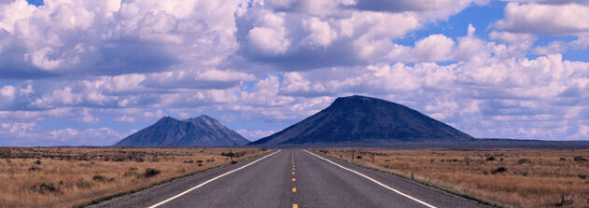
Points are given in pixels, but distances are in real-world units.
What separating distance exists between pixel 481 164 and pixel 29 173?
138ft

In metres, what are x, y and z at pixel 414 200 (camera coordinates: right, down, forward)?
(3.58, 2.87, 19.26)

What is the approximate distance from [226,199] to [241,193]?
228 centimetres

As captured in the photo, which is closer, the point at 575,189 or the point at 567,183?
the point at 575,189

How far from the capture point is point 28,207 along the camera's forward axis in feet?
55.1

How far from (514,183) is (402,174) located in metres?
7.29

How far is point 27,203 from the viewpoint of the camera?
57.8ft

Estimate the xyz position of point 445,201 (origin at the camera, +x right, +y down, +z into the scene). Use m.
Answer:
(4.46, 2.90, 19.14)

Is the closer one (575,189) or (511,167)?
(575,189)

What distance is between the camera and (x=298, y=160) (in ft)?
206

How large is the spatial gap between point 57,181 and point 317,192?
1291 centimetres

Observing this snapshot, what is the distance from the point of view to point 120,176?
32.8m

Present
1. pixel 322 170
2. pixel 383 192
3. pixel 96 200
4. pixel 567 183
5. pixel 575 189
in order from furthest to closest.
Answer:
1. pixel 322 170
2. pixel 567 183
3. pixel 575 189
4. pixel 383 192
5. pixel 96 200

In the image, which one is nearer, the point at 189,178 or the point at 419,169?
the point at 189,178

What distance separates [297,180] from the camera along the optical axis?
29070mm

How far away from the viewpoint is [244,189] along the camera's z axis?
2276cm

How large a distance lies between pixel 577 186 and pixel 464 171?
18256 mm

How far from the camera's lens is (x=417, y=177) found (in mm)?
33539

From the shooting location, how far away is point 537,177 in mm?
38279

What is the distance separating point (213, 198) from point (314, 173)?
18.0 metres

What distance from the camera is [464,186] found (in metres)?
28.4

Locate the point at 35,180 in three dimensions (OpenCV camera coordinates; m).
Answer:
(-12.01, 3.54, 29.09)

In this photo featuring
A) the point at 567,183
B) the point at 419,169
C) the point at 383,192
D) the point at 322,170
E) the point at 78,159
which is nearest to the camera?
the point at 383,192
